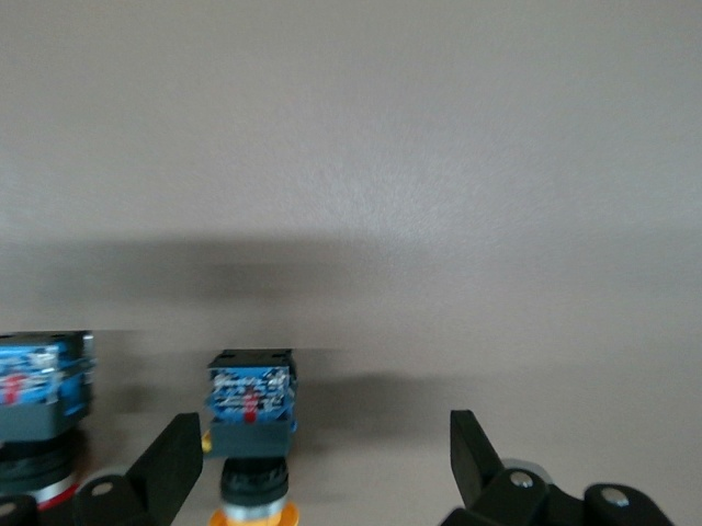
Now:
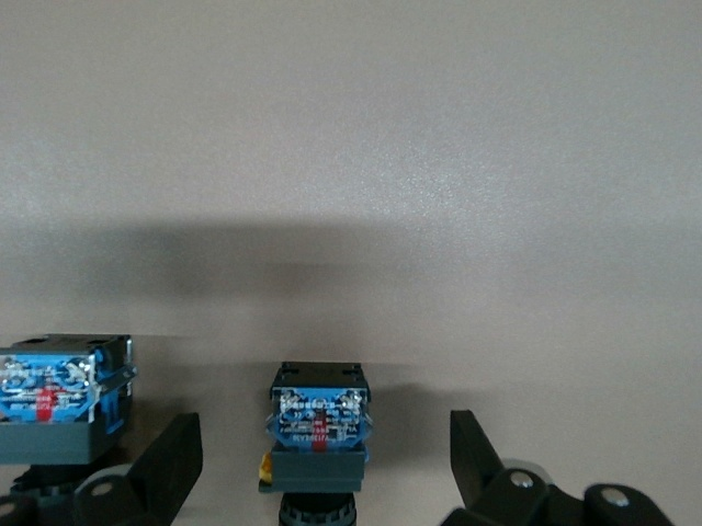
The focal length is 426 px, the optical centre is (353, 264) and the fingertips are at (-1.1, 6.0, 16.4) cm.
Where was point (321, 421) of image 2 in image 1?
[250, 396]
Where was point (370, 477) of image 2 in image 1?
[305, 447]
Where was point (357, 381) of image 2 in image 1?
[282, 362]
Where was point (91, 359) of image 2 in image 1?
[54, 350]
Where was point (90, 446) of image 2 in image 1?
[52, 425]
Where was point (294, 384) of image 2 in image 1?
[227, 364]
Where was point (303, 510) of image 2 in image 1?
[239, 472]
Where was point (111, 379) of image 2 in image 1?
[72, 367]
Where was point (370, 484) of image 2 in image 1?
[306, 454]
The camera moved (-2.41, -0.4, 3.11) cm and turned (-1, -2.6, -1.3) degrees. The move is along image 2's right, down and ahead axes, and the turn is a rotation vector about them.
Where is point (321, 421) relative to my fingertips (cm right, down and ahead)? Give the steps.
In image 1: (250, 396)
Lens distortion: small
With the camera's turn undone = (250, 396) rotated by (1, 2.6, 1.3) degrees = (268, 385)
Shift in x = 268 - 321 = -53 px
Pixels from centre = 268 - 353 = -85 px
Depth = (focal length · move right - pixels from centre · move ahead) / shift = (426 · (-2.41) - (-85) · 3.11) / (-53) = (-1026.66 - (-264.35)) / (-53) = -762.31 / (-53) = 14.4 cm
Right of the camera = (x - centre x) · depth / focal length = (321 - 353) · 14.4 / 426 = -1.1 cm
Down from the camera = (y - centre y) · depth / focal length = (421 - 264) · 14.4 / 426 = 5.3 cm
From the fingertips = (right, down, depth) - fingertips = (-1.1, 5.3, 14.4) - (-1.1, 6.0, 16.4) = (0.0, -0.7, -2.0) cm
Would the fingertips close on that exact spot? yes
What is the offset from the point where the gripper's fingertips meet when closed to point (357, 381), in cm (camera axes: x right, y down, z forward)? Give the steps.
In image 1: (282, 362)
Lens distortion: small
With the camera's turn undone = (282, 362) rotated by (1, 2.6, 1.3) degrees = (300, 352)
Shift in x = 300 - 357 = -57 px
Pixels from centre = 300 - 353 = -53 px
Depth = (focal length · move right - pixels from centre · move ahead) / shift = (426 · (-2.41) - (-53) · 3.11) / (-57) = (-1026.66 - (-164.83)) / (-57) = -861.83 / (-57) = 15.1 cm
Right of the camera = (x - centre x) · depth / focal length = (357 - 353) · 15.1 / 426 = 0.1 cm
Down from the camera = (y - centre y) · depth / focal length = (381 - 264) · 15.1 / 426 = 4.1 cm
From the fingertips = (right, down, depth) - fingertips = (0.1, 4.1, 15.1) - (-1.1, 6.0, 16.4) = (1.2, -1.9, -1.3) cm
Would the fingertips close on that exact spot? no
